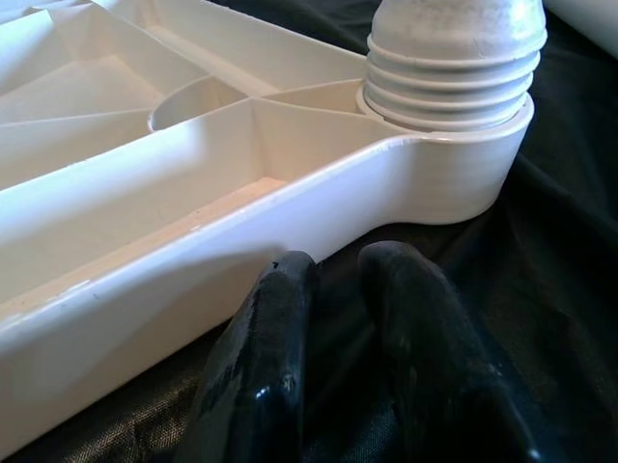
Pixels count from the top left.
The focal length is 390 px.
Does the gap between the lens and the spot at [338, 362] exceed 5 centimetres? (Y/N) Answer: Y
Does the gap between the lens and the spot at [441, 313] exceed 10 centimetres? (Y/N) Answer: N
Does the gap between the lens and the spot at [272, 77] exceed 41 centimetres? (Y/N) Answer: N
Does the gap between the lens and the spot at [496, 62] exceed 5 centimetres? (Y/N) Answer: Y
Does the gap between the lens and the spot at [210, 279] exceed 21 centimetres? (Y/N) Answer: N
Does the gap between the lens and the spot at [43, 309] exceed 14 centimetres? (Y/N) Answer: N
